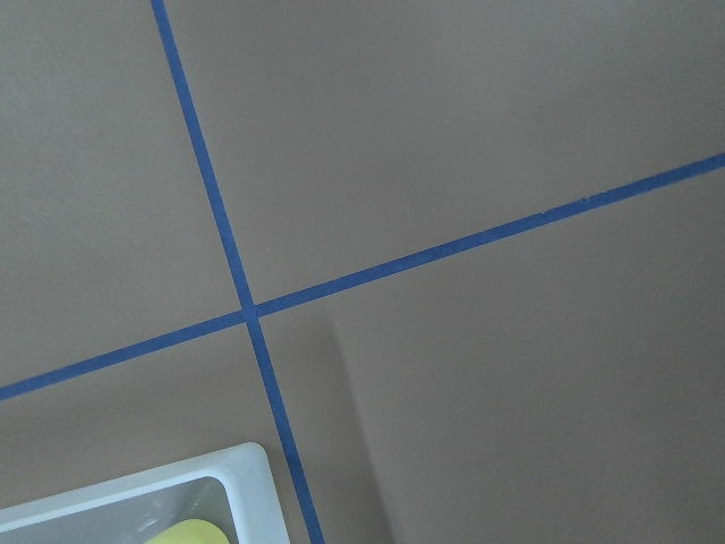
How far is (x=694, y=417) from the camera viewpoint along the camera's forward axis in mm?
376

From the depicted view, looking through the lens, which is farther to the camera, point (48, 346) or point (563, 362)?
point (48, 346)

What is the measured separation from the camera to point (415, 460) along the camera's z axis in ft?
1.274

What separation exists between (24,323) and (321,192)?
257 mm

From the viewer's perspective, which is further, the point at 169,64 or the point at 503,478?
the point at 169,64

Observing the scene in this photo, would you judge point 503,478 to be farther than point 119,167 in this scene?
No

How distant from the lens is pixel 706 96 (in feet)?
1.269

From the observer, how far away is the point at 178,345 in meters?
0.405

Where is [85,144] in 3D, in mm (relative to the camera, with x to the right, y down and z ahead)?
(-221, -104, 419)

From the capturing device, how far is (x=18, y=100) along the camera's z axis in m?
0.425

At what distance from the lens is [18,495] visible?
40.8cm

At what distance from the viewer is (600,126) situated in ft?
1.285

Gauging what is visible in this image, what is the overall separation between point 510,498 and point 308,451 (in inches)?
5.94

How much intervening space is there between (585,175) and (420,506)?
0.272 m

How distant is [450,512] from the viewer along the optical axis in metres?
0.384

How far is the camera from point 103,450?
40.5 cm

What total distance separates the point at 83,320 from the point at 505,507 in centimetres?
35.0

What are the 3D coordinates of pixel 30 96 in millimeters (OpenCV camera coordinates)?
(-270, -144, 425)

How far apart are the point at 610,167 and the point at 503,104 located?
9.1 centimetres

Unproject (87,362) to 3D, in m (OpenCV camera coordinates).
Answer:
(-0.214, 0.068, 0.410)

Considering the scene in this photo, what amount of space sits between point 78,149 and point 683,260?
1.541 ft
